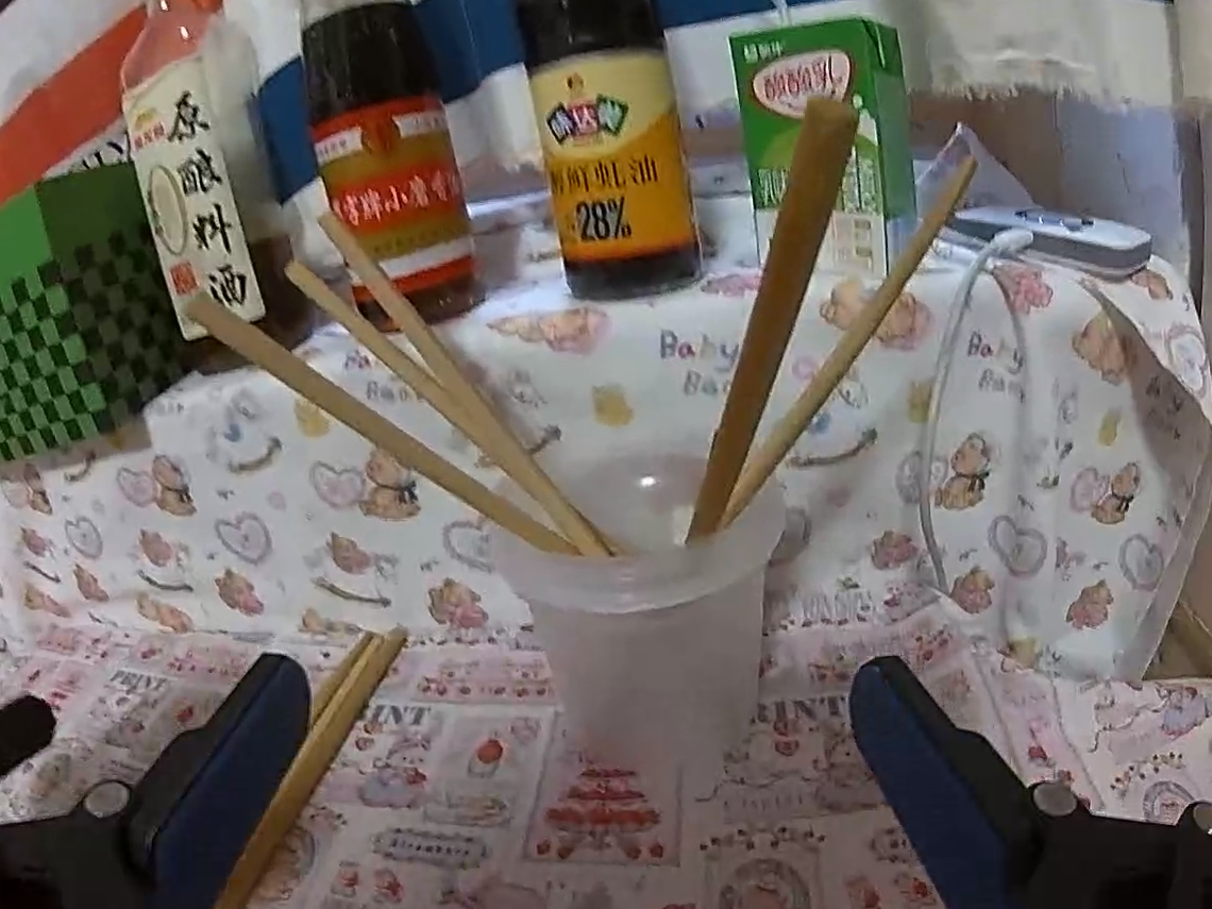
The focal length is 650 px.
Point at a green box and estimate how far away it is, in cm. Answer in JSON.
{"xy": [45, 322], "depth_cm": 22.9}
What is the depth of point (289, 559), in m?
0.309
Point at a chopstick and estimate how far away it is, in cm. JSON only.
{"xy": [830, 121], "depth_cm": 7.7}
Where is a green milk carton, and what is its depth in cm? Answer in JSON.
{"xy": [848, 59], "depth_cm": 19.4}
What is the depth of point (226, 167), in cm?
24.7
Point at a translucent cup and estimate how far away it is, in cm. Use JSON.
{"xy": [653, 635], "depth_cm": 18.1}
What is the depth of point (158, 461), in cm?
28.7
